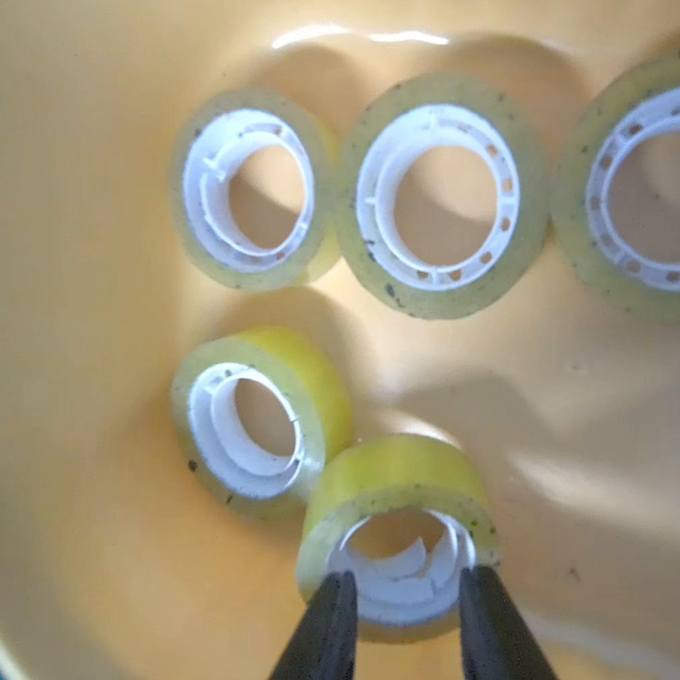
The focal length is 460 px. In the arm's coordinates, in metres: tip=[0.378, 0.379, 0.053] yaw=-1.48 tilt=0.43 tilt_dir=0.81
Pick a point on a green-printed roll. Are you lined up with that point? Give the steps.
Green-printed roll: pixel (442, 108)
Going straight down, the gripper lands at: (406, 597)
Offset right in the picture ≈ 0.006 m
Offset up in the picture ≈ 0.095 m
Picture right, in the arm's axes = (cos(yaw), sin(yaw)) = (cos(-1.48), sin(-1.48)) = (0.091, -0.996)
Picture up, in the arm's axes = (-sin(yaw), cos(yaw)) = (0.996, 0.091)
Move = offset right * picture right + offset up * picture up = 0.006 * (0.091, -0.996) + 0.095 * (0.996, 0.091) = (0.095, 0.003) m
Target = tip + move = (0.378, 0.379) + (0.095, 0.003) = (0.473, 0.382) m
Distance to move = sqrt(0.095^2 + 0.003^2) = 0.095 m
Lined up (within 0.02 m)? 0.095 >= 0.02, so no
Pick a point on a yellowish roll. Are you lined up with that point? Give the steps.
Yellowish roll: pixel (401, 473)
Going straight down, the gripper lands at: (406, 597)
Offset right in the picture ≈ 0.000 m
Offset up in the picture ≈ 0.028 m
Picture right, in the arm's axes = (cos(yaw), sin(yaw)) = (cos(-1.48), sin(-1.48)) = (0.091, -0.996)
Picture up, in the arm's axes = (-sin(yaw), cos(yaw)) = (0.996, 0.091)
Move = offset right * picture right + offset up * picture up = 0.000 * (0.091, -0.996) + 0.028 * (0.996, 0.091) = (0.028, 0.003) m
Target = tip + move = (0.378, 0.379) + (0.028, 0.003) = (0.406, 0.382) m
Distance to move = sqrt(0.028^2 + 0.003^2) = 0.028 m
Lined up (within 0.02 m)? 0.028 >= 0.02, so no
